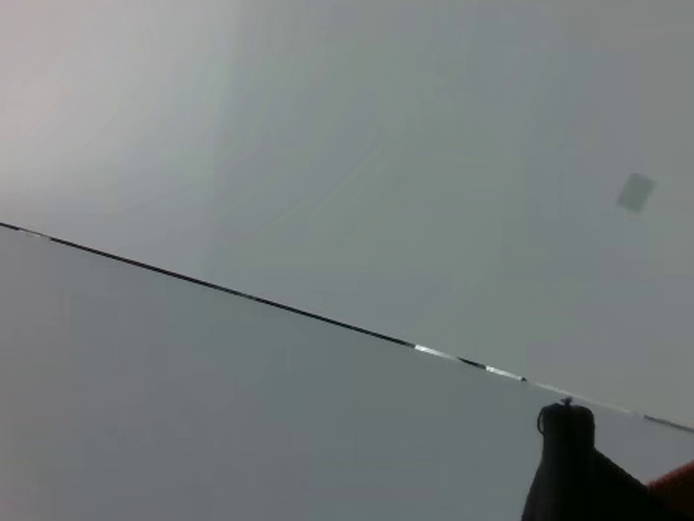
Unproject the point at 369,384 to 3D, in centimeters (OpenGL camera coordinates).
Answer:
(1.9, -10.7, -79.8)

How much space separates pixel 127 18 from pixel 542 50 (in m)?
0.371

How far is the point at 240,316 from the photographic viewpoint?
2.844ft

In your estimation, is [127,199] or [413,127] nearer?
[413,127]

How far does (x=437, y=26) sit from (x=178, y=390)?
36.3cm

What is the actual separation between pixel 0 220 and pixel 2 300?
0.155 meters

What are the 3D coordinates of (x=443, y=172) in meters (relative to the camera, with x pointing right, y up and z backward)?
(0.081, 0.074, -0.773)

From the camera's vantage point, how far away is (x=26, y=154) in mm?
924

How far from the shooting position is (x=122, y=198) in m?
0.903

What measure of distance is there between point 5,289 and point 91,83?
21.3 centimetres

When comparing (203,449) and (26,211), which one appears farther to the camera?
(26,211)

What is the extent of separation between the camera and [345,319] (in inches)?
34.05

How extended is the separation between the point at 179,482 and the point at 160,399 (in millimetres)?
98

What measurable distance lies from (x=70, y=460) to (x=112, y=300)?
0.227 m

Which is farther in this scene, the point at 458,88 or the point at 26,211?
the point at 26,211

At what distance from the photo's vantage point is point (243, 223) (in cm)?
86.5

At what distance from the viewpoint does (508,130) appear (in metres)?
0.740

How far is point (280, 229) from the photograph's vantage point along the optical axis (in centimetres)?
85.3

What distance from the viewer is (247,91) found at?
31.78 inches

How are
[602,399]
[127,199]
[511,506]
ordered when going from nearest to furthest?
1. [511,506]
2. [602,399]
3. [127,199]

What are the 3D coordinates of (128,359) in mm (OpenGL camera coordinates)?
(-189, -85, -789)

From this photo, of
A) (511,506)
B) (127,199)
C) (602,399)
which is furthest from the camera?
(127,199)

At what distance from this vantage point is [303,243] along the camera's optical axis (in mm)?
850
